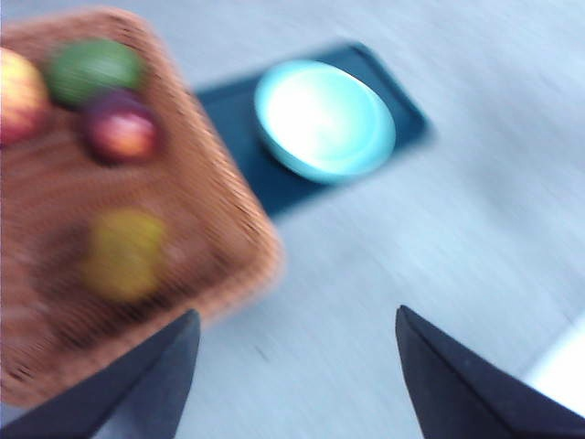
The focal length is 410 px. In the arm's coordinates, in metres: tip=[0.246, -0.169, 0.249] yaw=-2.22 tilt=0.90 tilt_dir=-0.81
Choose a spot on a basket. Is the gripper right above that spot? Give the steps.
Basket: pixel (64, 333)
Where the gripper would land: (240, 407)
Offset right in the image ≈ -0.131 m
Offset up in the image ≈ 0.045 m
Image right, in the arm's axes = (cos(yaw), sin(yaw)) = (cos(-2.22), sin(-2.22)) = (-0.605, -0.797)
Image up, in the arm's axes = (-sin(yaw), cos(yaw)) = (0.797, -0.605)
Move = offset right × image right + offset up × image up = -0.131 × (-0.605, -0.797) + 0.045 × (0.797, -0.605) = (0.115, 0.077) m
Target = tip + move = (0.246, -0.169) + (0.115, 0.077) = (0.361, -0.092) m
Length of the move = √(0.115² + 0.077²) = 0.138 m
Lined up (within 0.02 m)? 0.138 ≥ 0.02, so no
